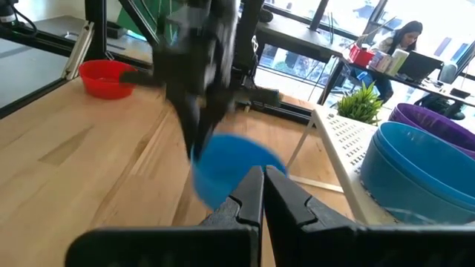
To line up with the purple bowl at [438, 125], the gripper should sidestep right.
For the blue mini bowl at [433, 163] to end up where the purple bowl at [438, 125] is, the camera-frame move is 6.9 cm right, 4.7 cm up and 7.7 cm forward.
